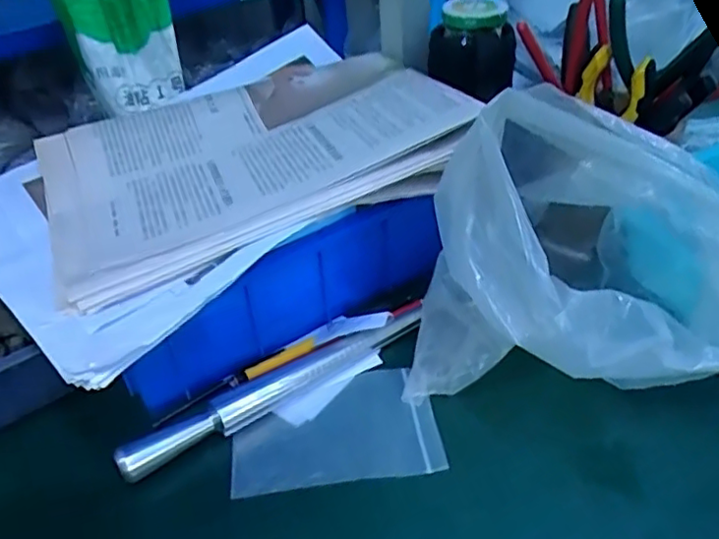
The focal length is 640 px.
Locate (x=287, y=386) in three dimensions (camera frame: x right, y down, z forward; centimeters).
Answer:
(-4.6, 7.5, 40.7)

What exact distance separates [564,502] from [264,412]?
0.602 feet

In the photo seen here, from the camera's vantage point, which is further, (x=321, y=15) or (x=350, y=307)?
(x=321, y=15)

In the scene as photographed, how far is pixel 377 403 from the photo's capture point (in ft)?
1.320

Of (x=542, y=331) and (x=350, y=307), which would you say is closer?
(x=542, y=331)

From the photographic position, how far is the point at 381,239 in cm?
44.0

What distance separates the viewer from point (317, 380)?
0.416m

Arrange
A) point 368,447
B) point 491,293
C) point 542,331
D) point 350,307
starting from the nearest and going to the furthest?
point 542,331 → point 491,293 → point 368,447 → point 350,307

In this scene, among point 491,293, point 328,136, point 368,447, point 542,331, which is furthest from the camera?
point 328,136

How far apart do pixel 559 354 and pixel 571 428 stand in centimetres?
8.8

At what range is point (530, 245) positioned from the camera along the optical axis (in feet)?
0.963

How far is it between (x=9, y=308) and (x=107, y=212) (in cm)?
8.5

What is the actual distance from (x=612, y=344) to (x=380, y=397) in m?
0.153

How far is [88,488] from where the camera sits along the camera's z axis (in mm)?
373

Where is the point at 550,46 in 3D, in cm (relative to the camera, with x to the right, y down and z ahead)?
(16.2, -18.9, 54.1)

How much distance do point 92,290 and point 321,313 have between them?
158 millimetres

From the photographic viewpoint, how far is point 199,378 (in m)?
0.416

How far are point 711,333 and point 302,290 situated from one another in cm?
24.5

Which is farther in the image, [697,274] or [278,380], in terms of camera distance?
[278,380]

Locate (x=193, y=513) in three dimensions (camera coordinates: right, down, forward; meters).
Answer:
(-0.094, 0.138, 0.357)

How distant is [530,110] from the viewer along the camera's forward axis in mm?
324

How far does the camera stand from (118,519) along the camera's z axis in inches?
14.13

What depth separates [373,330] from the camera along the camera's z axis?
42.9 cm
